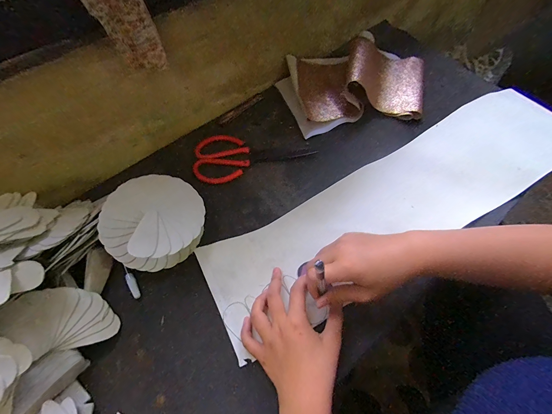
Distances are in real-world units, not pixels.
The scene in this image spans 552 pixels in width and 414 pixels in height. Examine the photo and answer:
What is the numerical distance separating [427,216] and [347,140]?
18.1cm

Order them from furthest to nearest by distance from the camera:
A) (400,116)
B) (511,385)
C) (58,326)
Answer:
(400,116), (58,326), (511,385)

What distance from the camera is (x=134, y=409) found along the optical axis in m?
0.29

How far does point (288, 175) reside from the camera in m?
0.44

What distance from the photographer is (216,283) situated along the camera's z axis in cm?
35.9

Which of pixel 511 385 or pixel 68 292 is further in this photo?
pixel 68 292

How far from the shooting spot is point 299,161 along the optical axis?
452 mm

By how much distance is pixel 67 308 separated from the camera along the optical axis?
1.054ft

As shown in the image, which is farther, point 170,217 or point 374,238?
point 170,217

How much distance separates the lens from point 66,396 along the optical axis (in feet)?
0.93

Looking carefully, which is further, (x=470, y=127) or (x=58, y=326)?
(x=470, y=127)

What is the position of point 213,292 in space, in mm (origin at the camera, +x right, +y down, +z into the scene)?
(-84, 114, 355)

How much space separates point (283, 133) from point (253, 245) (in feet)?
0.72

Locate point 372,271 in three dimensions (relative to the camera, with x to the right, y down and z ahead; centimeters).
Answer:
(10.0, 6.7, 27.6)

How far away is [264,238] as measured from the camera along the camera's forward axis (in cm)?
38.2

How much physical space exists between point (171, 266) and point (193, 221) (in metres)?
0.07

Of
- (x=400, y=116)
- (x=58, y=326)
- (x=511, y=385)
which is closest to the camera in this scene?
(x=511, y=385)

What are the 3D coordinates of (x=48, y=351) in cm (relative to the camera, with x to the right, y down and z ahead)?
(-25.2, 16.0, 29.3)

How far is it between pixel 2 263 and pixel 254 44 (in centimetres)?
45.4

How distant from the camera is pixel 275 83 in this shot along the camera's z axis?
52.6 centimetres

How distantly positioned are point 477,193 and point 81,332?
1.892 ft

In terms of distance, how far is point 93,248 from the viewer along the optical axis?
0.36 meters

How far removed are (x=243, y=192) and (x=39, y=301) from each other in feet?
0.94
